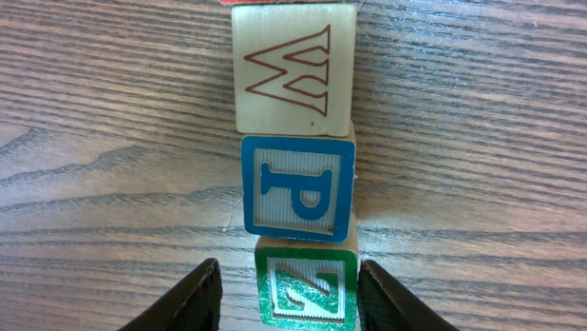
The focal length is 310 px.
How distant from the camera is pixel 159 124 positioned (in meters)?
0.116

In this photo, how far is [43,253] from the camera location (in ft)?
0.480

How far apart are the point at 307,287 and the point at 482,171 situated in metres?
0.070

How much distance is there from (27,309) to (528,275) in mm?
236

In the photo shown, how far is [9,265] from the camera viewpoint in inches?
6.00

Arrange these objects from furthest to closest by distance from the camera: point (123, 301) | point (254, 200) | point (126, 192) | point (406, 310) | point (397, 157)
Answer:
point (123, 301) → point (126, 192) → point (397, 157) → point (254, 200) → point (406, 310)

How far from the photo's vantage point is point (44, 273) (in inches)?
5.93

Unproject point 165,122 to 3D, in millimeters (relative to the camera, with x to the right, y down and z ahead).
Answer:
(-48, -16, 115)

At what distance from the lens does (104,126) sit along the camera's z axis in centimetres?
12.0

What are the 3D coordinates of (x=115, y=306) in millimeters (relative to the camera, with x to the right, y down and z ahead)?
(-89, 70, 151)

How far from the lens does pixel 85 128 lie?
0.398 ft

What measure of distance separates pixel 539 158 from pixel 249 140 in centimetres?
9.4

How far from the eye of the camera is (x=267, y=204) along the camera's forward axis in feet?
0.283

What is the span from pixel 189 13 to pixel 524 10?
10.2cm

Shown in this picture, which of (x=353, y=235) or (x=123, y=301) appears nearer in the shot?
(x=353, y=235)

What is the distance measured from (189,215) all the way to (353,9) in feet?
0.324

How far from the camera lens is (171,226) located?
130 millimetres

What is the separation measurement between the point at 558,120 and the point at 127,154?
0.498 feet

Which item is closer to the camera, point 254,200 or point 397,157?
point 254,200

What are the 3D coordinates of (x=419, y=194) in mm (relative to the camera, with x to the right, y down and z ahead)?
(45, 10, 110)

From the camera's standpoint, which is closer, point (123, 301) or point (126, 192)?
point (126, 192)

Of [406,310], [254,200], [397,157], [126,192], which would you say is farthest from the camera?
[126,192]

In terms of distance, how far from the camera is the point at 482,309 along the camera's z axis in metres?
0.121
